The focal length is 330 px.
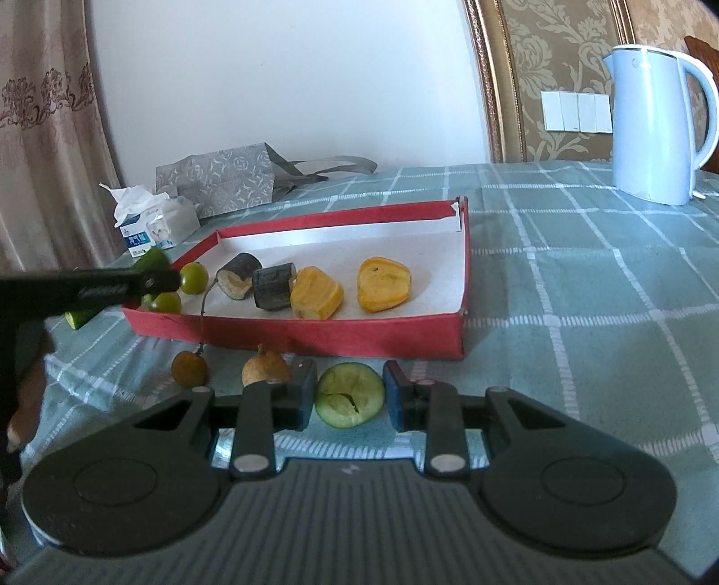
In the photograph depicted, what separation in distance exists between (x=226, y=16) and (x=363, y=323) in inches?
38.00

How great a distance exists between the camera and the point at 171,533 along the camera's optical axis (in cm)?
3.5

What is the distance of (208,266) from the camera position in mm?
393

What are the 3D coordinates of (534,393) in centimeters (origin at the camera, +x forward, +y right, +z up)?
(15.3, 9.8, -5.6)

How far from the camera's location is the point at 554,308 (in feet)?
0.674

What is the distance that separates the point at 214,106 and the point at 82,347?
78.8 centimetres

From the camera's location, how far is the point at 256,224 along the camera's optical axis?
404 millimetres

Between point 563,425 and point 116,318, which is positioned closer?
point 563,425

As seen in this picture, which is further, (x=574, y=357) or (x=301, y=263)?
(x=301, y=263)

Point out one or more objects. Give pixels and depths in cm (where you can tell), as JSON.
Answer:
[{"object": "blue kettle", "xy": [652, 122]}, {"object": "worktop", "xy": [562, 279], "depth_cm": 23.0}, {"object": "red tray", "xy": [315, 335], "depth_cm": 20.5}]

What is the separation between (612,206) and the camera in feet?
1.066

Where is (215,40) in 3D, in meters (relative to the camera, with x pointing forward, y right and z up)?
(0.697, -0.385, 0.696)

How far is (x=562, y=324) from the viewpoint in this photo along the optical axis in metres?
0.190

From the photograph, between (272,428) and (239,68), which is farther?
(239,68)

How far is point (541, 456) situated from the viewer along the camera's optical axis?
5.3 cm

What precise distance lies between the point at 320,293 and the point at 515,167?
1.578 feet

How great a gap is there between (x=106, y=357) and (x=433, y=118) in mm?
777

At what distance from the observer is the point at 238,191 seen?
1.939 feet
